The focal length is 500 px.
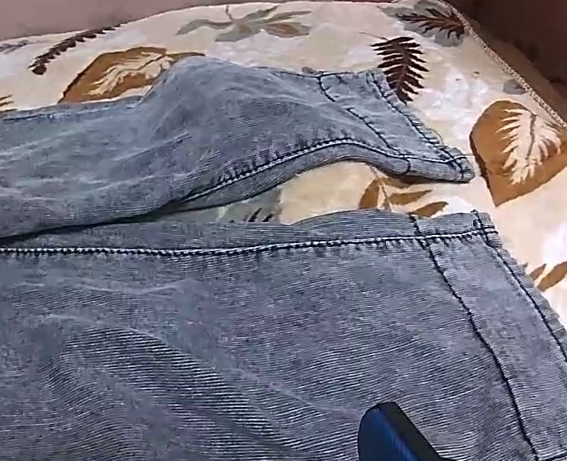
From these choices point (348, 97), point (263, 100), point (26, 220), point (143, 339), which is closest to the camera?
point (143, 339)

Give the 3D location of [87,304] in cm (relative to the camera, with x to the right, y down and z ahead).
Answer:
(-9.4, 3.6, 22.4)

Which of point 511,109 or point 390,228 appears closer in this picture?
point 390,228

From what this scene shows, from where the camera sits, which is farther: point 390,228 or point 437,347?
point 390,228

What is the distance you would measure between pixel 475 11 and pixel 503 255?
1.852ft

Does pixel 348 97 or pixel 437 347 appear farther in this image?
pixel 348 97

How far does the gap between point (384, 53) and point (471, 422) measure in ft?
1.320

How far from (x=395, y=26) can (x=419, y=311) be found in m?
0.430

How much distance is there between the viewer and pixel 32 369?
0.635 feet

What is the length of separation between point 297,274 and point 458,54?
0.405 meters

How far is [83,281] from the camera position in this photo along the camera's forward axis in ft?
0.771

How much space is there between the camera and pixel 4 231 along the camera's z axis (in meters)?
0.249

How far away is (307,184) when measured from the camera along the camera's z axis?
29.5 cm

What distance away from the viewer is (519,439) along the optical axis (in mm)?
189

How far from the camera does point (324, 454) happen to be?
18.6 centimetres

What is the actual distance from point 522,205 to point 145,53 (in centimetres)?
38.7

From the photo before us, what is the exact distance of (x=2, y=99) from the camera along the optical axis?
0.405 m

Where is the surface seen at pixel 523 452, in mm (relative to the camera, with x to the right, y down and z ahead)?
(112, 92, 185)

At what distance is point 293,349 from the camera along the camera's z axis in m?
0.221

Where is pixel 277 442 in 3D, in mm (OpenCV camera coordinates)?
(1, 84, 187)

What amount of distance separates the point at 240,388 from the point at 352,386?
0.163ft

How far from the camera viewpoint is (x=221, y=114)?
305mm

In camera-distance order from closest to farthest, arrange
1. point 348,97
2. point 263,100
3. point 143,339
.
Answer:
point 143,339 < point 263,100 < point 348,97
